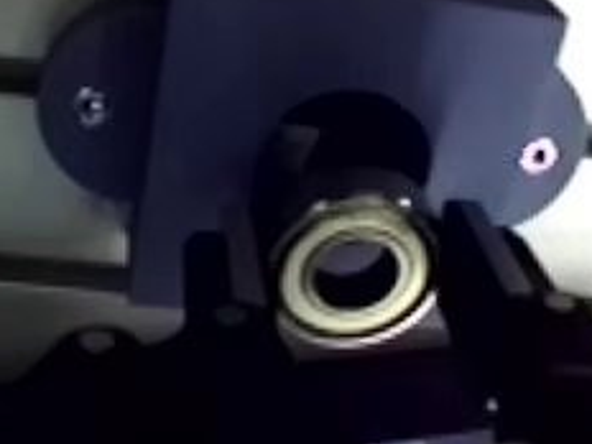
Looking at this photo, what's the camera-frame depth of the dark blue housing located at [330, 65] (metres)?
0.177 m.
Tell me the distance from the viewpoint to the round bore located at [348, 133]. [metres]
0.178 m.
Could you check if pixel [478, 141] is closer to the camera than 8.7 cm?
Nope.
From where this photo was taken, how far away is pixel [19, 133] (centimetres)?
20.3 cm.
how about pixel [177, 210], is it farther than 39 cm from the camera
Nope.
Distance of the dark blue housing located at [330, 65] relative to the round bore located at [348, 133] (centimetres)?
1.3 cm.
